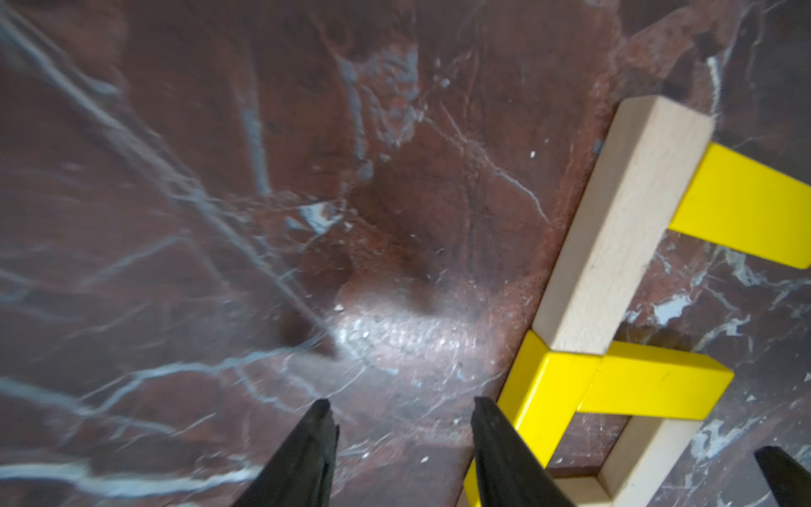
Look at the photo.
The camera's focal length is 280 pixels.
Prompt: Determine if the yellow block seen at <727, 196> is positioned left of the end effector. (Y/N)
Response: N

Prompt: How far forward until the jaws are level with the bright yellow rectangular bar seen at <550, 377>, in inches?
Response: 0.9 inches

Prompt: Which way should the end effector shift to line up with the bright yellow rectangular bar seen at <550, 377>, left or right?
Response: Right

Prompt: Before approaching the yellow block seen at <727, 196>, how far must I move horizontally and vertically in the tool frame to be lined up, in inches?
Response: Right by 4.8 inches; up by 2.3 inches

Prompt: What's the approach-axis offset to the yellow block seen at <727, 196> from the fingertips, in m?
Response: 0.041 metres

